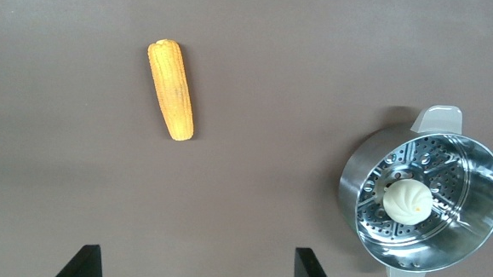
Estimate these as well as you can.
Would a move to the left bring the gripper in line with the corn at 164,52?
Yes.
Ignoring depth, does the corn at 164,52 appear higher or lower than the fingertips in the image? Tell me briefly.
The corn at 164,52 is higher in the image.
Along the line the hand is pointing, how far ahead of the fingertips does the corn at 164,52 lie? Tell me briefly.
It's 33 cm.
